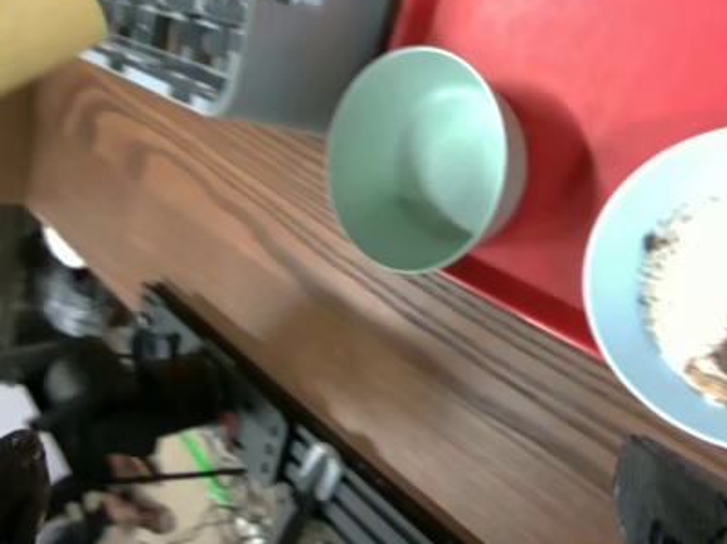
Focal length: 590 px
[request] Can the hand, opened 0.21 m, get around the small pale green bowl located at <427, 144>?
1) No
2) Yes
[reply] 2) Yes
[request] What's the depth to the red serving tray located at <653, 30>?
1) 0.270 m
2) 0.537 m
3) 1.066 m
[reply] 1) 0.270 m
[request] So how far away from us is the small pale green bowl located at <427, 144> in this picture?
1) 0.164 m
2) 0.359 m
[reply] 2) 0.359 m
